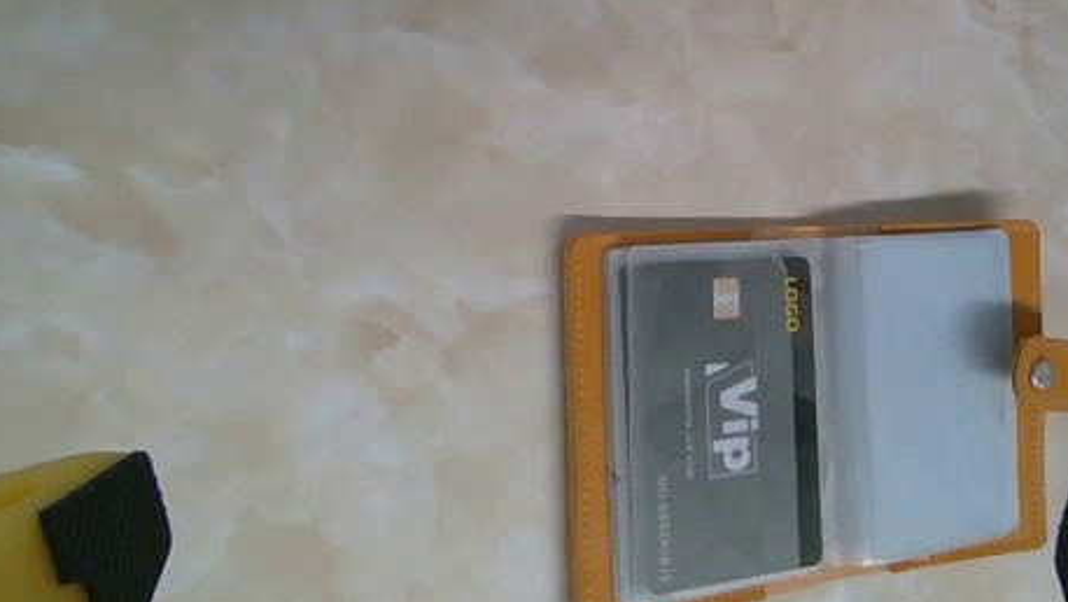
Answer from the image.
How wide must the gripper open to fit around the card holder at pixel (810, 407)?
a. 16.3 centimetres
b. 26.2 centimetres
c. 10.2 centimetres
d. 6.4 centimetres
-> c. 10.2 centimetres
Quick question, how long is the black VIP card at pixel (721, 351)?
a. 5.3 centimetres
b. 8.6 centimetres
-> b. 8.6 centimetres
